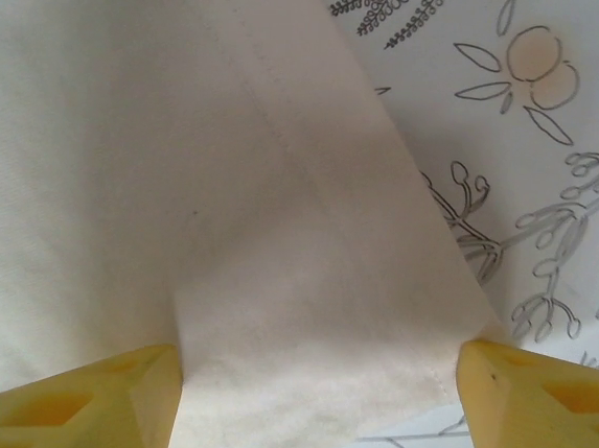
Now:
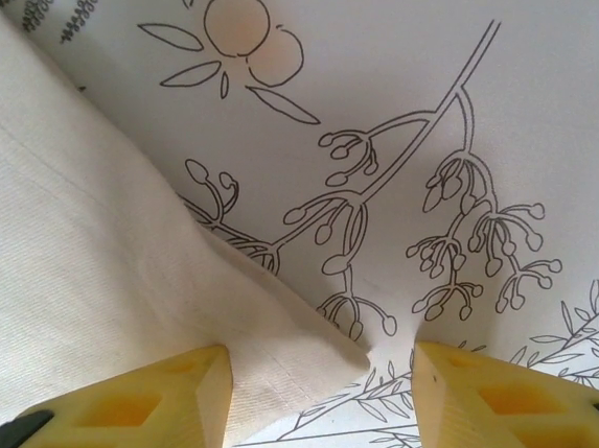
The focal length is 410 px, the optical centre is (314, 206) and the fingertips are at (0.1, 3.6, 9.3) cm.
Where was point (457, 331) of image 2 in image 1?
out of view
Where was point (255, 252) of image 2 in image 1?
[483, 249]
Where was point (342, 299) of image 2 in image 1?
[541, 299]
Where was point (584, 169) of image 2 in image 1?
out of view
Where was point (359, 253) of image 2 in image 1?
[568, 259]
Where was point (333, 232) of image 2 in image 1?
[553, 238]
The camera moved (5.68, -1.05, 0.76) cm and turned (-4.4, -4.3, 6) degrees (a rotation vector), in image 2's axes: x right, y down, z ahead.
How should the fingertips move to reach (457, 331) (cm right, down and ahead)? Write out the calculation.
In image 1: out of view, so can't triangulate
Depth by eye ≈ 8.8 cm
Right of the camera = (x - centre x) * depth / focal length = (457 - 314) * 8.8 / 410 = 3.1 cm
Down from the camera = (y - centre y) * depth / focal length = (331 - 206) * 8.8 / 410 = 2.7 cm
From the fingertips = (right, down, depth) - fingertips = (3.1, 2.7, 8.8) - (0.1, 3.6, 9.3) = (3.0, -0.9, -0.5) cm
Would the fingertips close on that exact spot? maybe
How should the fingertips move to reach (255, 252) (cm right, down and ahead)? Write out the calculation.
In image 1: (483, 249)
Lens distortion: small
Without the rotation = (483, 249) rotated by (4.4, 4.3, -6) degrees = (522, 198)
Shift in x = 522 - 255 = 267 px
Pixels from centre = 522 - 314 = 208 px
Depth = (focal length * move right - pixels from centre * move ahead) / shift = (410 * 5.68 - 208 * 0.76) / 267 = (2328.8 - 158.08) / 267 = 2170.72 / 267 = 8.1 cm
Right of the camera = (x - centre x) * depth / focal length = (255 - 314) * 8.1 / 410 = -1.2 cm
Down from the camera = (y - centre y) * depth / focal length = (252 - 206) * 8.1 / 410 = 0.9 cm
From the fingertips = (right, down, depth) - fingertips = (-1.2, 0.9, 8.1) - (0.1, 3.6, 9.3) = (-1.3, -2.7, -1.2) cm
Would the fingertips close on that exact spot? no
